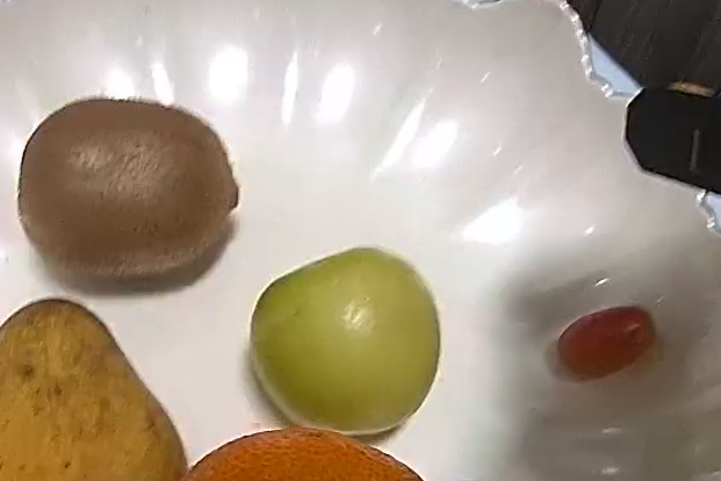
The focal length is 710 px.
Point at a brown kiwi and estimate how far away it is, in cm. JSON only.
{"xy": [128, 206], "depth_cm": 18.3}
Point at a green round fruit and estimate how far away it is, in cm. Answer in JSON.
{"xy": [346, 339], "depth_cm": 16.2}
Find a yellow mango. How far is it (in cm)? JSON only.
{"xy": [67, 432], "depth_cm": 14.8}
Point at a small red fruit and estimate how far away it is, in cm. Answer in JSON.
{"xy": [604, 342], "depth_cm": 19.3}
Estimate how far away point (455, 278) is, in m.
0.228
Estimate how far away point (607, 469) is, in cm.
17.8
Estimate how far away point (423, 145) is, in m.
0.248
